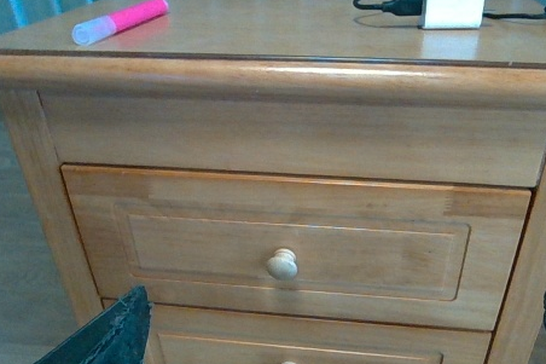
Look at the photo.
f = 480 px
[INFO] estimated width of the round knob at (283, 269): 2.6 centimeters
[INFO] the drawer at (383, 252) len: 36.6 centimeters
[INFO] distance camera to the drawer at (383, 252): 39.3 centimeters
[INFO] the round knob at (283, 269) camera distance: 39.7 centimeters
